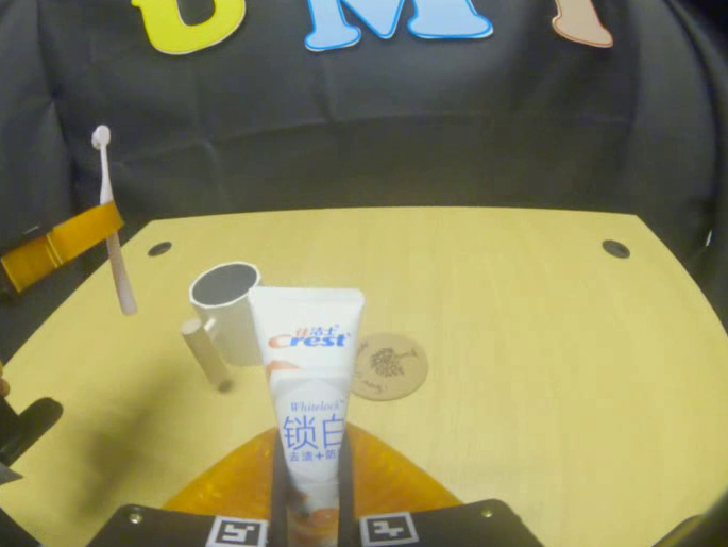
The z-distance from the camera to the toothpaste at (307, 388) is 4 in.
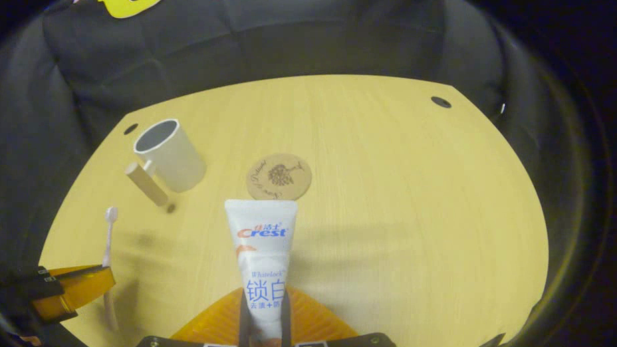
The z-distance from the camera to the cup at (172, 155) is 9 in.
